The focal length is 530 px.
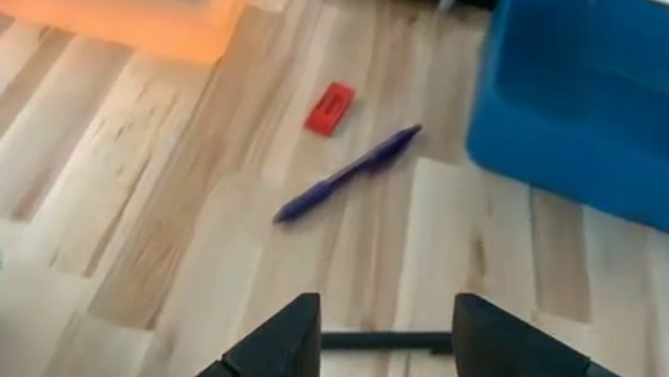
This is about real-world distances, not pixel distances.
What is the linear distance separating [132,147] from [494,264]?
0.256 meters

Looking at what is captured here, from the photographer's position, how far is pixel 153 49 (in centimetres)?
40.7

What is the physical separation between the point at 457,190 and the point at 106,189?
0.783 feet

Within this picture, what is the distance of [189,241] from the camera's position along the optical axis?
0.324 m

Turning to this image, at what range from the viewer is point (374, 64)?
0.447 meters

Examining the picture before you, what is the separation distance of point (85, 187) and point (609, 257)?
0.362 m

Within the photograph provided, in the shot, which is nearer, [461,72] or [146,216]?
[146,216]

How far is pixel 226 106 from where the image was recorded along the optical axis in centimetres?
39.1

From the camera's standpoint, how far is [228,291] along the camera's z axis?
30.9 centimetres

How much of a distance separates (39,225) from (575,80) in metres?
0.446

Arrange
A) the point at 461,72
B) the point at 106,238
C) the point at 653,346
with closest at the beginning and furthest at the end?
the point at 106,238
the point at 653,346
the point at 461,72

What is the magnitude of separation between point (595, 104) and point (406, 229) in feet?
0.779

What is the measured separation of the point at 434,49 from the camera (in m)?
0.473

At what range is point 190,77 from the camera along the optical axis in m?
0.402

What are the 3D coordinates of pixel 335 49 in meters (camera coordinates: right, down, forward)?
(0.001, -0.115, 0.449)

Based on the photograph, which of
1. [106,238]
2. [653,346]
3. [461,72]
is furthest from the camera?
[461,72]

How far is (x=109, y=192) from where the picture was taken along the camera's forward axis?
33.4cm

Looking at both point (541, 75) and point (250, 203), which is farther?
point (541, 75)

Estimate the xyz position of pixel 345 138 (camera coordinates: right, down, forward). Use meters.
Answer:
(0.008, -0.036, 0.394)

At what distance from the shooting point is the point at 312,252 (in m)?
0.335

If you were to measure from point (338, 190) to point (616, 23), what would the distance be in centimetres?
30.8

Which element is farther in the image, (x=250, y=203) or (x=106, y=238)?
(x=250, y=203)

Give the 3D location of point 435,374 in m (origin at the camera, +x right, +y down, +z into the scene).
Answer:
(0.060, 0.110, 0.301)
